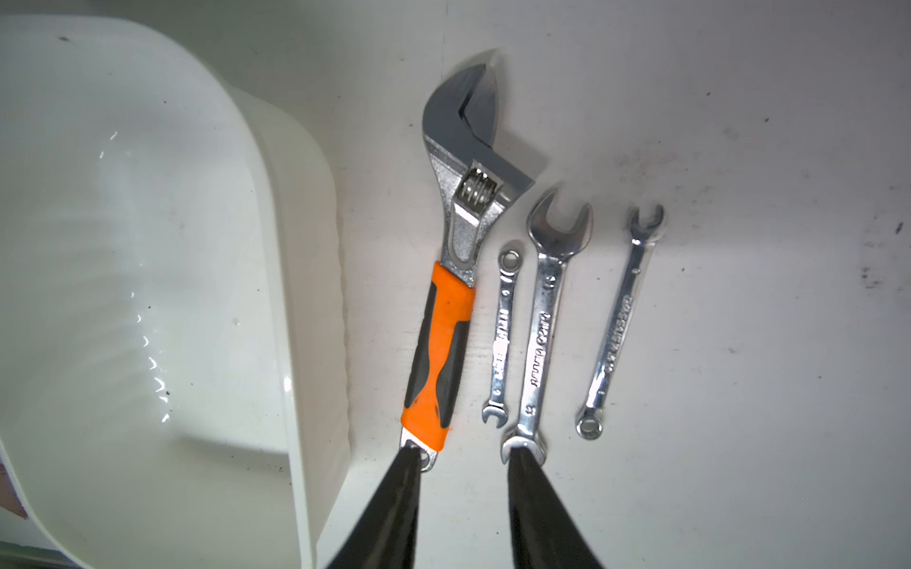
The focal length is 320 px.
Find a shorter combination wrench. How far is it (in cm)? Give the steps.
Pixel: (646, 235)
Endpoints: (589, 439), (646, 226)
Apparent size = √((646 − 589)² + (439 − 226)²) = 220 px
Real size ≈ 11.1 cm
Depth = focal length × real size ÷ apparent size = 320 × 11.1 ÷ 220 = 16.1 cm
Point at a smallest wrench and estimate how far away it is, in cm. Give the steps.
Pixel: (510, 257)
Endpoints: (494, 416), (509, 246)
Apparent size = √((509 − 494)² + (416 − 246)²) = 171 px
Real size ≈ 9.1 cm
Depth = focal length × real size ÷ apparent size = 320 × 9.1 ÷ 171 = 17.0 cm
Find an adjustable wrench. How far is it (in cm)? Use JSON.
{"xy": [482, 184], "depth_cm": 14.1}
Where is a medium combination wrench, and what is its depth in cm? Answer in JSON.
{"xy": [558, 245], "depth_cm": 15.2}
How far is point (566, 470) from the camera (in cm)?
18.8
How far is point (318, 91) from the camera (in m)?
0.151
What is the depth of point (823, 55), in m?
0.123
